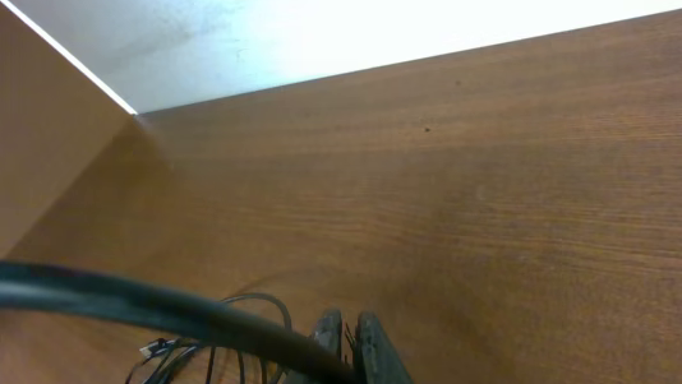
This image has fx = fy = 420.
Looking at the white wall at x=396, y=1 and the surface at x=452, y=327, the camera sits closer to the surface at x=452, y=327.
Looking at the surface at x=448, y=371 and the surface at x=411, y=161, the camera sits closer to the surface at x=448, y=371.
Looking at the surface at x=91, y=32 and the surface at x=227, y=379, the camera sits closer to the surface at x=227, y=379.
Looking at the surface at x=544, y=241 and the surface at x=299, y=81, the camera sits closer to the surface at x=544, y=241.
